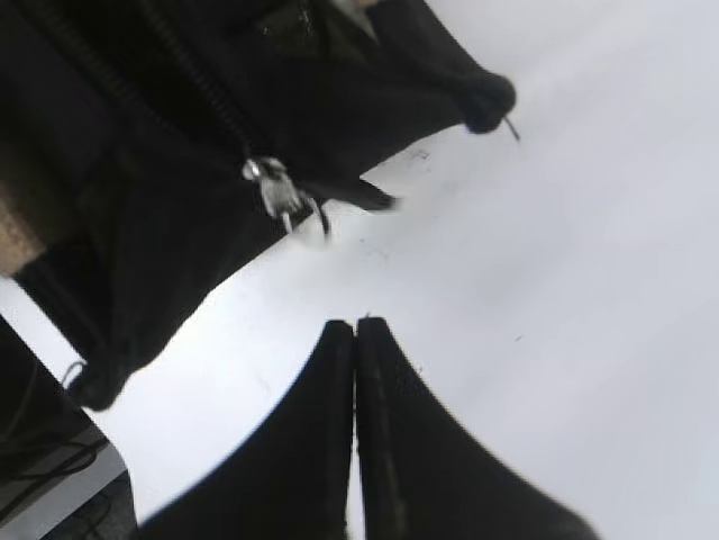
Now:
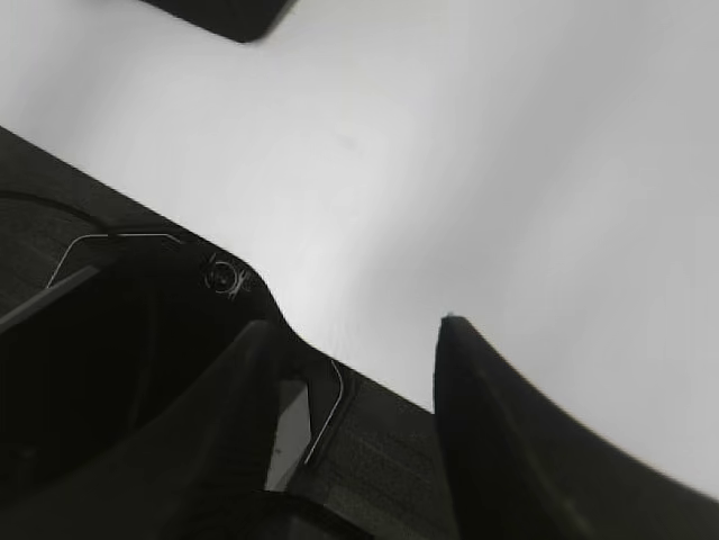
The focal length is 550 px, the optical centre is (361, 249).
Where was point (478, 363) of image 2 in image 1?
on the gripper
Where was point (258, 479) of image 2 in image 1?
on the gripper
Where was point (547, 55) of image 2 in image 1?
[457, 393]
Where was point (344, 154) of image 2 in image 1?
[249, 396]
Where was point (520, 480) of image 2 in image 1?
on the gripper
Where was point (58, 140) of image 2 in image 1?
out of view
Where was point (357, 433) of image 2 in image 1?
hidden
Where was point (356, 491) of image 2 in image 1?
hidden
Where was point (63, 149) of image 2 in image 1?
out of view
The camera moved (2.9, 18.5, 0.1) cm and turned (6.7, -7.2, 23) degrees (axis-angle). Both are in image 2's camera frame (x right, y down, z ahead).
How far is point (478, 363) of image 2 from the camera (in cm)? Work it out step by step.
In image 1: it moves with the camera, so can't triangulate
Depth: about 9.6 cm
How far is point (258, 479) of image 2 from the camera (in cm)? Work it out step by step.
In image 1: it moves with the camera, so can't triangulate
Depth: about 10.5 cm
